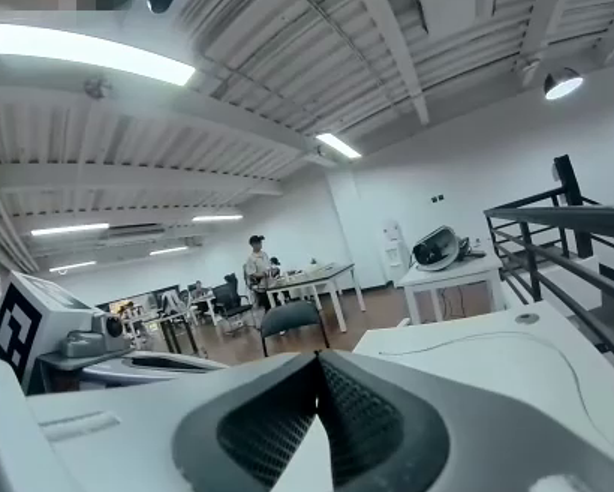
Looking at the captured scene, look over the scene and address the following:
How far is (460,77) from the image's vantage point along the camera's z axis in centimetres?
237.3

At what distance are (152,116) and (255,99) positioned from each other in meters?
1.152

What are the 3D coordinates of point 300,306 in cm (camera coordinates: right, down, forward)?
(-4.9, 42.5, 155.6)

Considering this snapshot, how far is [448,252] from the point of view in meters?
1.307

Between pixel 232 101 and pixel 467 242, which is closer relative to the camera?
pixel 467 242

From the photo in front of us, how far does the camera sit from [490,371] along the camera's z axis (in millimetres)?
343

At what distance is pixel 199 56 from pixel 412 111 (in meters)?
3.360

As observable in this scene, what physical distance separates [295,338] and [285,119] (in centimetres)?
313.7

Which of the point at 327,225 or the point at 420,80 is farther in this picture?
the point at 327,225

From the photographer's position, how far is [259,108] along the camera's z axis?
2.464 m

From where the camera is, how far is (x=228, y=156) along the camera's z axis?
336.9 centimetres

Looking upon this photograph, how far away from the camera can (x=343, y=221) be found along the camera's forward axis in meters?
4.325

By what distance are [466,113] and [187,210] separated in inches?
228.54

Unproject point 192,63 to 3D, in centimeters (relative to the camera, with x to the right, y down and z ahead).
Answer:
(-100.6, -154.9, 151.9)

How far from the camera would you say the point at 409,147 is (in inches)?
137.55

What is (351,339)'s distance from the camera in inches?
97.36

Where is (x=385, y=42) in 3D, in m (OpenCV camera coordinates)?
(0.737, -1.974, 1.666)

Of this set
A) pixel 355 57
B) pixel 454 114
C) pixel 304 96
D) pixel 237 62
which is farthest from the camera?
pixel 454 114

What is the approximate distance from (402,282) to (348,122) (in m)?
2.961

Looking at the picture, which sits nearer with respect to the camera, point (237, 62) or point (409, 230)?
point (237, 62)

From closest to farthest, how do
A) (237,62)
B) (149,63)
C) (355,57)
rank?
(149,63) < (237,62) < (355,57)

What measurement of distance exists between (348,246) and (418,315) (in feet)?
10.359

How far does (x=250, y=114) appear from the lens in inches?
96.66
